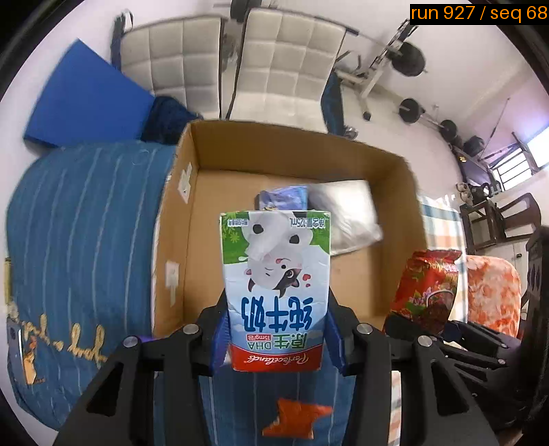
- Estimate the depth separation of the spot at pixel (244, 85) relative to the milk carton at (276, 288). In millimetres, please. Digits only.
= 657
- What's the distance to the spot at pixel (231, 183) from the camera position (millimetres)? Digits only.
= 319
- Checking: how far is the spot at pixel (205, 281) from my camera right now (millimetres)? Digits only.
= 273
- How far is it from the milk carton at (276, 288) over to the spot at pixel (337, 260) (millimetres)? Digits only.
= 247
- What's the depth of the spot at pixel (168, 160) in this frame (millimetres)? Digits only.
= 315
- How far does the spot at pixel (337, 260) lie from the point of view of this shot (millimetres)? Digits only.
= 317
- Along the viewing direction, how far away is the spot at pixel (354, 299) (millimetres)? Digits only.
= 305
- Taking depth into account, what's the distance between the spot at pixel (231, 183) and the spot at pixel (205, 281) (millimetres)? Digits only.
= 153
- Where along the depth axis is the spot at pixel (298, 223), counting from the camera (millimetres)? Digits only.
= 89
